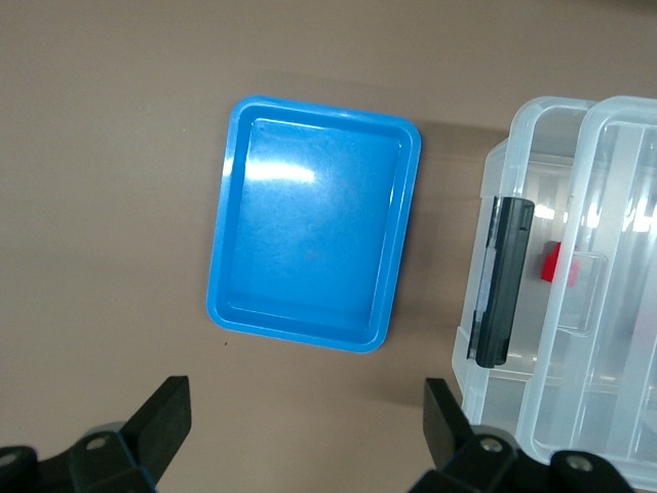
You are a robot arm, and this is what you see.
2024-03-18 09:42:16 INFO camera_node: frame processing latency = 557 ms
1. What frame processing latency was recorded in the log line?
557 ms
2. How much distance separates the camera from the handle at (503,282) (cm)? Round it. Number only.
41
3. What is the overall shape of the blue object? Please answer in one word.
Rectangular
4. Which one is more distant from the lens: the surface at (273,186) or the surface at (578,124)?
surface at (273,186)
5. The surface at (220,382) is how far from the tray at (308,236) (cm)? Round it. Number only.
27
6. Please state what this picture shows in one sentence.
A shallow blue tray rests on a plain brownish surface beside a translucent plastic container with a dark latch or handle, while black gripper fingers appear at the lower edge.
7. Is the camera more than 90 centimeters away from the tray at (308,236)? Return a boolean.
False
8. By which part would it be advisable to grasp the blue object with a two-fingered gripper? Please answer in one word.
Rim
